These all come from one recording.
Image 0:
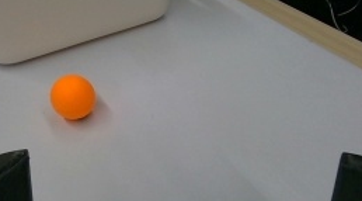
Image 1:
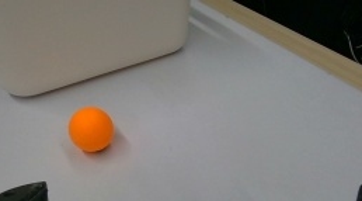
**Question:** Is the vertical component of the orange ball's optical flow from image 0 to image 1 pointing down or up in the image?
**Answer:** down

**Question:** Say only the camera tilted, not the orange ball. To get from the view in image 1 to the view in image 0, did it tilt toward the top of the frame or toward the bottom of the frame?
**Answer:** toward the bottom of the frame

